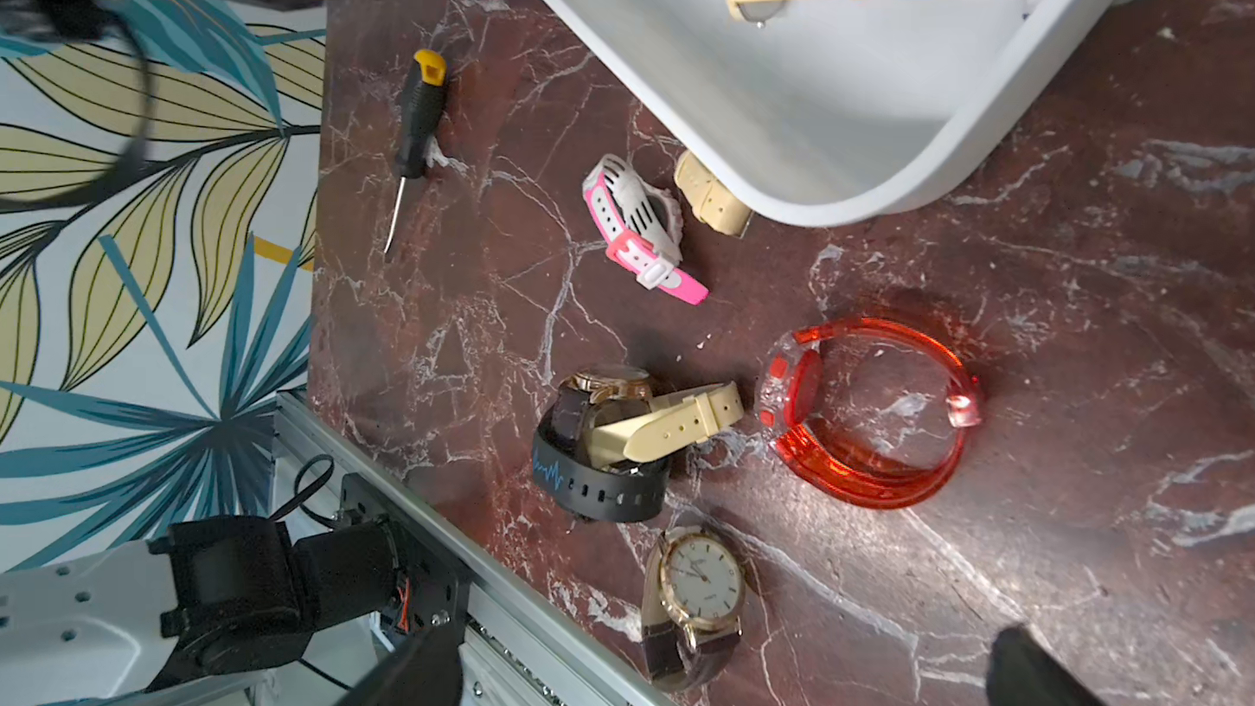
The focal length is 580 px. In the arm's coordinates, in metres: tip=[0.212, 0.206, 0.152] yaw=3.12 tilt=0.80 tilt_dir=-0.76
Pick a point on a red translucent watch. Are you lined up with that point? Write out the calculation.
Red translucent watch: pixel (790, 388)
Where the gripper would land if lowered vertically: (957, 492)
Offset right in the image ≈ -0.049 m
Offset up in the image ≈ 0.034 m
Image right, in the arm's axes = (cos(yaw), sin(yaw)) = (cos(3.12), sin(3.12)) = (-1.000, 0.022)
Image up, in the arm's axes = (-sin(yaw), cos(yaw)) = (-0.022, -1.000)
Move = offset right × image right + offset up × image up = -0.049 × (-1.000, 0.022) + 0.034 × (-0.022, -1.000) = (0.048, -0.035) m
Goal = tip + move = (0.212, 0.206) + (0.048, -0.035) = (0.260, 0.171) m
Distance to move = √(0.048² + (-0.035)²) = 0.059 m
Lined up (within 0.02 m)? 0.059 ≥ 0.02, so no
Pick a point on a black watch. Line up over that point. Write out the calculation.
Black watch: pixel (598, 485)
Where the gripper would land if lowered vertically: (957, 492)
Offset right in the image ≈ -0.129 m
Offset up in the image ≈ -0.007 m
Image right, in the arm's axes = (cos(yaw), sin(yaw)) = (cos(3.12), sin(3.12)) = (-1.000, 0.022)
Image up, in the arm's axes = (-sin(yaw), cos(yaw)) = (-0.022, -1.000)
Move = offset right × image right + offset up × image up = -0.129 × (-1.000, 0.022) + (-0.007) × (-0.022, -1.000) = (0.129, 0.004) m
Goal = tip + move = (0.212, 0.206) + (0.129, 0.004) = (0.341, 0.210) m
Distance to move = √(0.129² + 0.004²) = 0.129 m
Lined up before moving (within 0.02 m)? 0.129 ≥ 0.02, so no
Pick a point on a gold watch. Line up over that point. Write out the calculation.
Gold watch: pixel (701, 587)
Where the gripper would land if lowered vertically: (957, 492)
Offset right in the image ≈ -0.099 m
Offset up in the image ≈ -0.048 m
Image right, in the arm's axes = (cos(yaw), sin(yaw)) = (cos(3.12), sin(3.12)) = (-1.000, 0.022)
Image up, in the arm's axes = (-sin(yaw), cos(yaw)) = (-0.022, -1.000)
Move = offset right × image right + offset up × image up = -0.099 × (-1.000, 0.022) + (-0.048) × (-0.022, -1.000) = (0.100, 0.046) m
Goal = tip + move = (0.212, 0.206) + (0.100, 0.046) = (0.312, 0.252) m
Distance to move = √(0.100² + 0.046²) = 0.110 m
Lined up before moving (within 0.02 m)? 0.110 ≥ 0.02, so no
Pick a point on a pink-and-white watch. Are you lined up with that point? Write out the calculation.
Pink-and-white watch: pixel (638, 223)
Where the gripper would land if lowered vertically: (957, 492)
Offset right in the image ≈ -0.126 m
Offset up in the image ≈ 0.099 m
Image right, in the arm's axes = (cos(yaw), sin(yaw)) = (cos(3.12), sin(3.12)) = (-1.000, 0.022)
Image up, in the arm's axes = (-sin(yaw), cos(yaw)) = (-0.022, -1.000)
Move = offset right × image right + offset up × image up = -0.126 × (-1.000, 0.022) + 0.099 × (-0.022, -1.000) = (0.124, -0.102) m
Goal = tip + move = (0.212, 0.206) + (0.124, -0.102) = (0.336, 0.104) m
Distance to move = √(0.124² + (-0.102)²) = 0.161 m
Lined up (within 0.02 m)? 0.161 ≥ 0.02, so no
